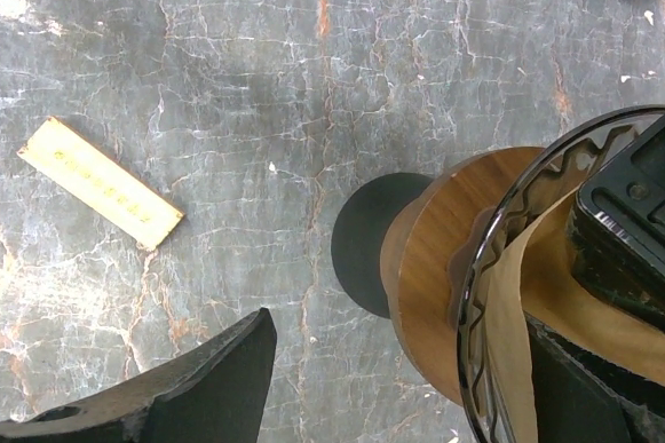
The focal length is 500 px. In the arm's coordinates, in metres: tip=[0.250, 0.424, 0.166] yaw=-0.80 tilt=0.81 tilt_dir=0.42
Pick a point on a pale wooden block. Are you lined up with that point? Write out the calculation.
Pale wooden block: at (62, 156)
Going straight down, the gripper lands at: (299, 257)
Gap right in the picture ≈ -0.117 m
Gap up in the picture ≈ 0.056 m
Picture right, in the arm's axes = (cos(yaw), sin(yaw)) = (cos(-0.80), sin(-0.80)) = (0.697, -0.717)
Picture up, in the arm's axes = (-sin(yaw), cos(yaw)) = (0.717, 0.697)
Move = gap right × picture right + gap up × picture up = -0.117 × (0.697, -0.717) + 0.056 × (0.717, 0.697) = (-0.041, 0.123) m
Target = tip + move = (0.250, 0.424) + (-0.041, 0.123) = (0.209, 0.547) m
Length of the move = √((-0.041)² + 0.123²) = 0.130 m
Lined up (within 0.02 m)? 0.130 ≥ 0.02, so no
